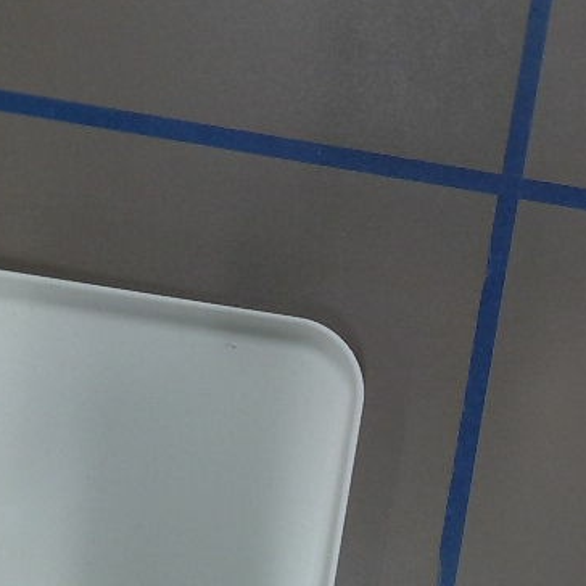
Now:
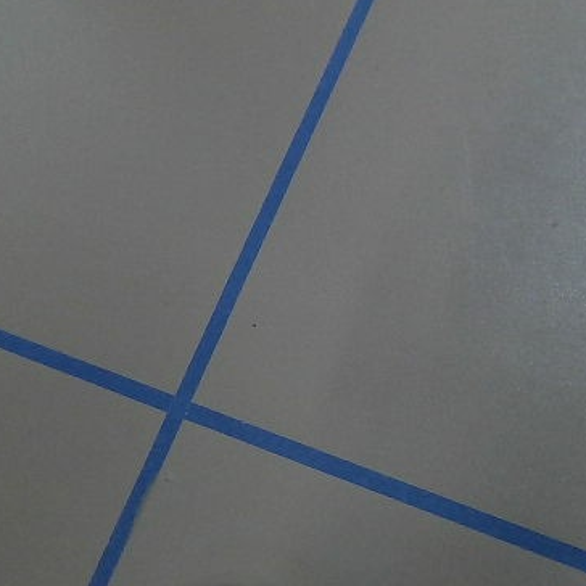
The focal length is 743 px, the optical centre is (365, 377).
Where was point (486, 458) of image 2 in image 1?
[26, 35]
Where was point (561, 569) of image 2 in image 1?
[120, 135]
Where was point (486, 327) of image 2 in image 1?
out of view
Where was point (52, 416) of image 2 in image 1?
out of view
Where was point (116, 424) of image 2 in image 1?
out of view
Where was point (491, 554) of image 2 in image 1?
[48, 134]
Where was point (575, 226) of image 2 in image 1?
out of view
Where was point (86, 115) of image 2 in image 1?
out of view
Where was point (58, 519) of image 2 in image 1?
out of view
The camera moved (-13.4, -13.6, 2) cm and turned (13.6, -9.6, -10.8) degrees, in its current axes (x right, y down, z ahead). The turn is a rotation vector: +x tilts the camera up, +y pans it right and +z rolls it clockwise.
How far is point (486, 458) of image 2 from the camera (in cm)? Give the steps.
Same point in image 1: (26, 35)
Lens distortion: small
Corrected for the turn = (26, 35) rotated by (-13.6, 9.6, 10.8) degrees = (231, 204)
Shift in x = 231 - 486 = -255 px
Pixels from centre = 231 - 365 = -134 px
Depth = (focal length * move right - pixels from centre * move ahead) / shift = (743 * (-13.4) - (-134) * 2) / (-255) = (-9956.2 - (-268)) / (-255) = -9688.2 / (-255) = 38.0 cm
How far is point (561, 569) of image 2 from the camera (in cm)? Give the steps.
Same point in image 1: (120, 135)
Lens distortion: small
Corrected for the turn = (120, 135) rotated by (-13.6, 9.6, 10.8) degrees = (290, 297)
Shift in y = 297 - 569 = -272 px
Pixels from centre = 297 - 377 = -80 px
Depth = (focal length * move down - pixels from centre * move ahead) / shift = (743 * (-13.6) - (-80) * 2) / (-272) = (-10104.8 - (-160)) / (-272) = -9944.8 / (-272) = 36.6 cm
